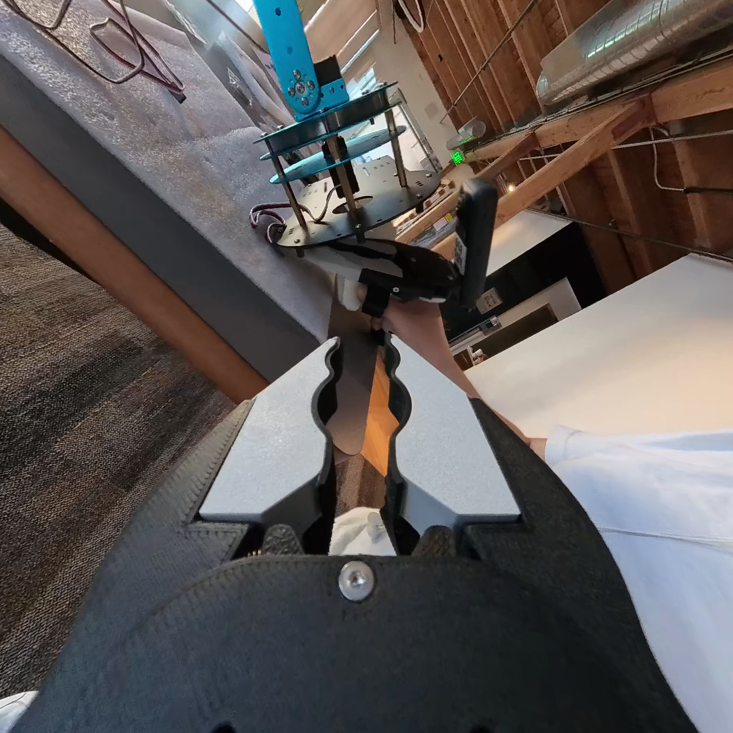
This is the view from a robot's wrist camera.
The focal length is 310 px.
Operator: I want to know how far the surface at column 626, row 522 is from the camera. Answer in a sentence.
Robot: The surface at column 626, row 522 is at a depth of 0.23 m.
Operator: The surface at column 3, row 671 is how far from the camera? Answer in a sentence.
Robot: The distance from the camera to the surface at column 3, row 671 is 0.66 m.
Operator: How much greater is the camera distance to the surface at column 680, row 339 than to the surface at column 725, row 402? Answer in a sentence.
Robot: From the camera, the surface at column 680, row 339 is more distant than the surface at column 725, row 402 by 0.47 m.
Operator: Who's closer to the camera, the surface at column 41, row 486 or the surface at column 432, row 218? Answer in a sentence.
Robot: Looking at the surface at column 41, row 486 and the surface at column 432, row 218, what sits nearer the lens is the surface at column 41, row 486.
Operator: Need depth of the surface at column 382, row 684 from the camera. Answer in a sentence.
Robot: From where the picture was taken, the surface at column 382, row 684 is about 0.04 m away.
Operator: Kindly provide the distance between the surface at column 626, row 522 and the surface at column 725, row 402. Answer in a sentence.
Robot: Taking depth into account, the surface at column 626, row 522 and the surface at column 725, row 402 are 2.56 m apart.
